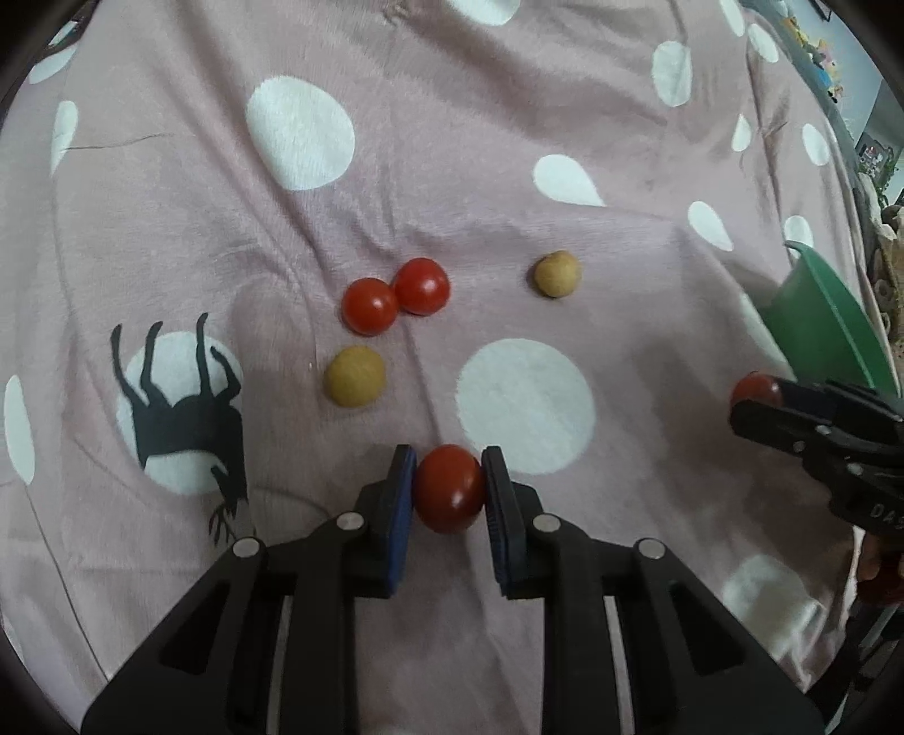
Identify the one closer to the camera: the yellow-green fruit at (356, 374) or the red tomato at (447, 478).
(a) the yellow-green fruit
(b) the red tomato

(b) the red tomato

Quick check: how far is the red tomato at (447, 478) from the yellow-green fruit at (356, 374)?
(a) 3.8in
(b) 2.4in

(b) 2.4in

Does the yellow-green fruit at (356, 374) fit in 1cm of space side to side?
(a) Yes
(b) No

(b) No

